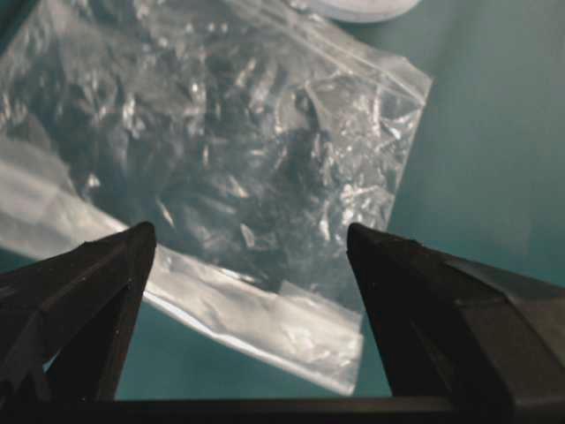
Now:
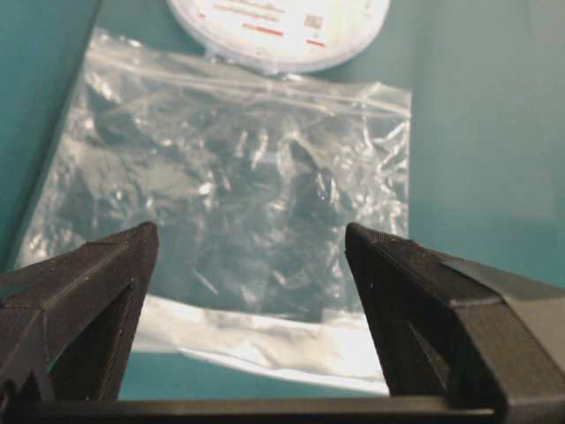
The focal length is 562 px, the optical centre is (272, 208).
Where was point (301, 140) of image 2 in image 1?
[309, 91]
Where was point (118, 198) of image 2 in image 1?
[94, 88]
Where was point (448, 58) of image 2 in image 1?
[474, 57]
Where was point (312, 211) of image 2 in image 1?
[299, 172]
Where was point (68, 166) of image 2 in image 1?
[44, 30]
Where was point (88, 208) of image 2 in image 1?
[56, 89]
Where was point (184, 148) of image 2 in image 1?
[182, 57]
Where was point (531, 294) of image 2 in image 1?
on the gripper
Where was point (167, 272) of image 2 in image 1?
[127, 191]
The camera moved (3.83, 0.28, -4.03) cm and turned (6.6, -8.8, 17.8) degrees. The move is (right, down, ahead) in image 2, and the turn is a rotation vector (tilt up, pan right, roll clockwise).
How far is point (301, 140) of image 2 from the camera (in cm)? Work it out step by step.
Same point in image 1: (309, 91)
Lens distortion: small
With the camera's turn undone = (309, 91) rotated by (-6.6, 8.8, -17.8) degrees = (367, 136)
Disparity in x = 367 - 301 = 66 px
Pixels from centre = 367 - 272 = 95 px
Depth = (focal length * move right - pixels from centre * move ahead) / disparity = (562 * 3.83 - 95 * (-4.03)) / 66 = (2152.46 - (-382.85)) / 66 = 2535.31 / 66 = 38.4 cm
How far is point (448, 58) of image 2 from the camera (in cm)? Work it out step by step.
Same point in image 1: (474, 57)
Lens distortion: small
With the camera's turn undone = (474, 57) rotated by (-6.6, 8.8, -17.8) degrees = (519, 47)
Disparity in x = 519 - 448 = 71 px
Pixels from centre = 519 - 272 = 247 px
Depth = (focal length * move right - pixels from centre * move ahead) / disparity = (562 * 3.83 - 247 * (-4.03)) / 71 = (2152.46 - (-995.41)) / 71 = 3147.87 / 71 = 44.3 cm
